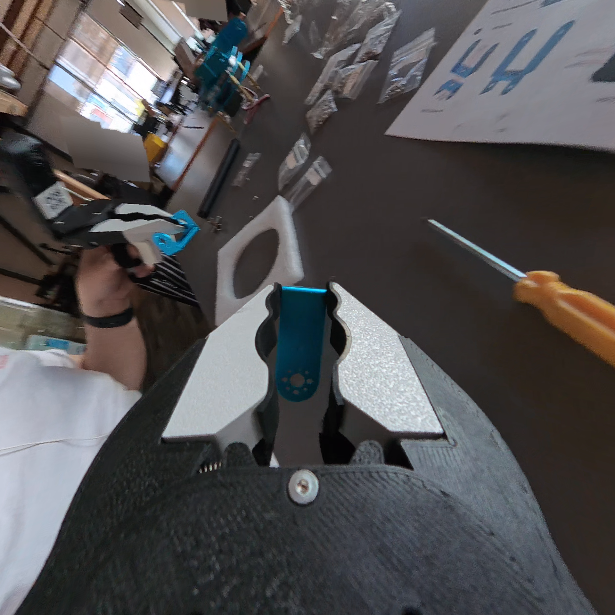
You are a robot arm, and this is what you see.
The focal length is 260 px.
Input: Estimate how far the surface at (x=589, y=534) lies from the surface at (x=252, y=410) in the physical scene. [centimetres]
Output: 13.0
Input: Compute the depth of the surface at (x=323, y=66) in camera coordinates. [centimetres]
Output: 36.5
Input: please estimate depth for the longer blue U-shaped bracket seen at (x=301, y=346)
[centimetres]
Output: 14.2
Input: Estimate the distance between the camera and the surface at (x=101, y=428). [centimetres]
Output: 28.9
Input: How far away from the viewer does the surface at (x=572, y=543) sit in centimetres?
Output: 9.4
Input: depth from camera for the surface at (x=252, y=410)
[centimetres]
Output: 6.9
Input: Taking depth into account, what's the distance between the surface at (x=572, y=543) and the longer blue U-shaped bracket seen at (x=301, y=346) in centimetres?
Output: 12.8
